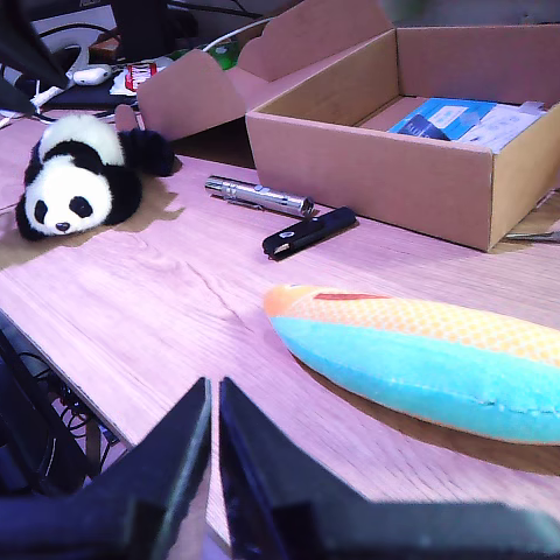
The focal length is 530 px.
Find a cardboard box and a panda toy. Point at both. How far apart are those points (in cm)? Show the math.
Cardboard box: at (319, 86), depth ≈ 47.8 cm
Panda toy: at (83, 183), depth ≈ 46.6 cm
Difference in the image plane ≈ 22.7 cm
Depth difference = 47.8 - 46.6 = 1.2 cm
Straight-line distance = sqrt(difference in the image plane^2 + depth difference^2) = sqrt(22.7^2 + 1.2^2) = 22.7 cm
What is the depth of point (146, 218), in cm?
48.3
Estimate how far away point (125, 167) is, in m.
0.524
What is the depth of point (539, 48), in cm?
42.7
